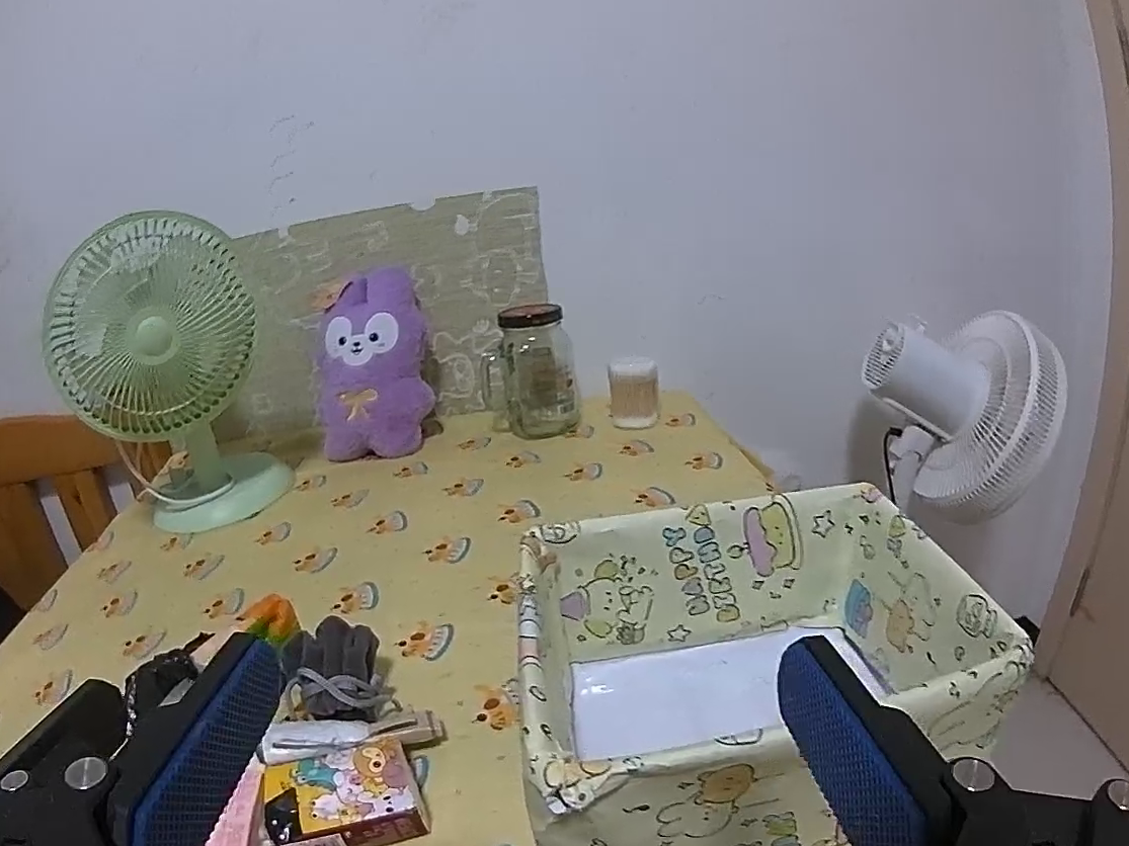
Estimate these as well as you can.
Would the green desk fan be right of centre in a horizontally flipped copy of this image? Answer: Yes.
In a camera frame with z pointing forward, is the z-offset from the purple plush toy to the green desk fan positive or negative? Answer: Negative.
Someone meant to say 'the left one' of the purple plush toy and the green desk fan, as the camera sees them, but said 'the right one' by mistake. Which did they intend, the purple plush toy or the green desk fan? Answer: The green desk fan.
Which of the green desk fan or the purple plush toy would a ball rolled straight from the camera at constant speed hit first, if aimed at each in turn? Answer: The green desk fan.
Would the purple plush toy be left of centre in a horizontally flipped copy of this image? Answer: No.
